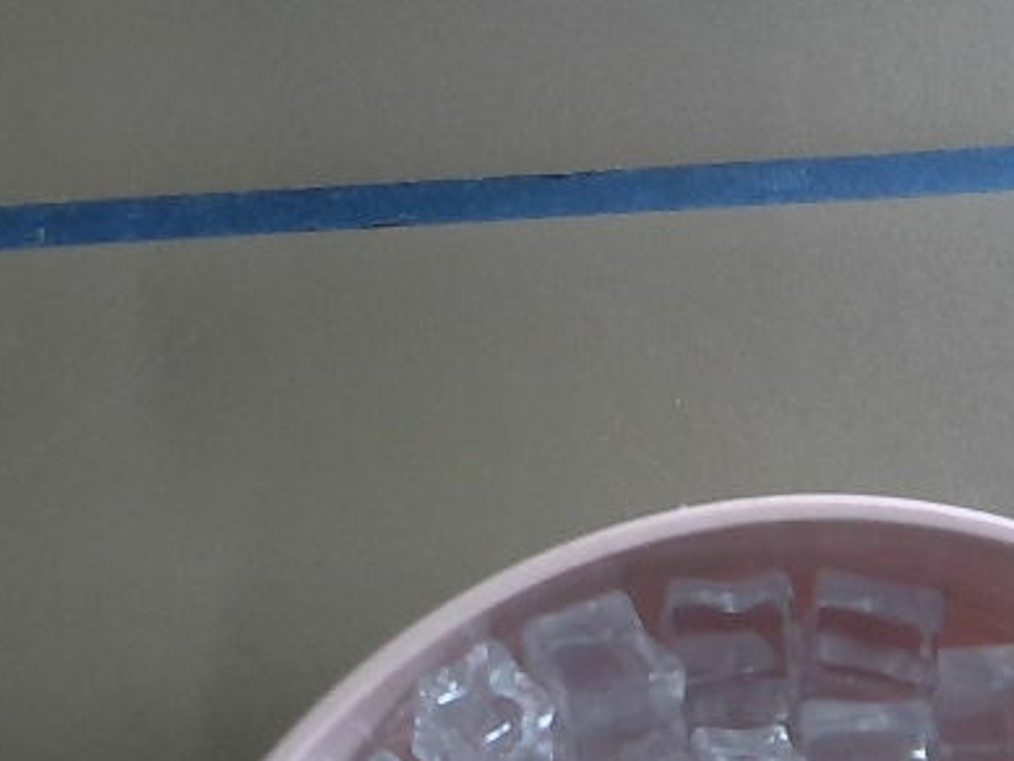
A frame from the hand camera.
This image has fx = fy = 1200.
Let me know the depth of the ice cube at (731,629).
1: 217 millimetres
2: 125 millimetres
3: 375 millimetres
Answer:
1
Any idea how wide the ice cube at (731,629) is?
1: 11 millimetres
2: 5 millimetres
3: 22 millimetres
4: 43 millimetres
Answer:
3
